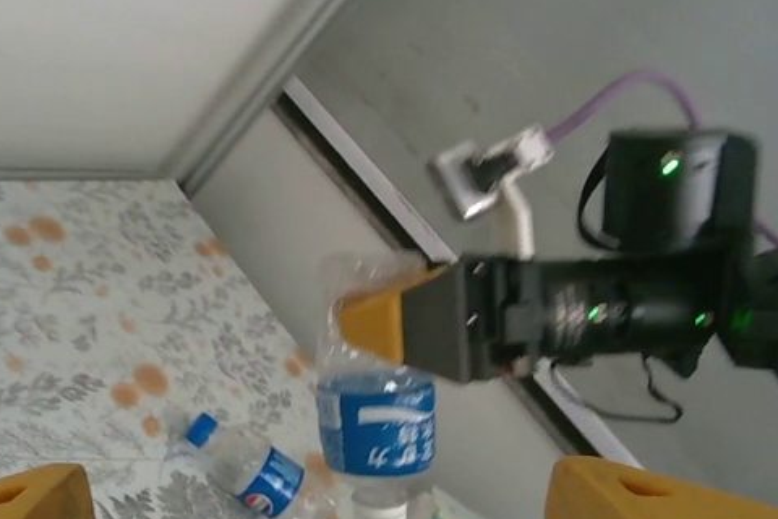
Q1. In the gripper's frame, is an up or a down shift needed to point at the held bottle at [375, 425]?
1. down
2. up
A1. 1.

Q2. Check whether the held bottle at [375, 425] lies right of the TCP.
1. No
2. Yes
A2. 2.

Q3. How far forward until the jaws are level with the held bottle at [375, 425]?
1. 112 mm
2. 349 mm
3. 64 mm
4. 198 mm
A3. 4.

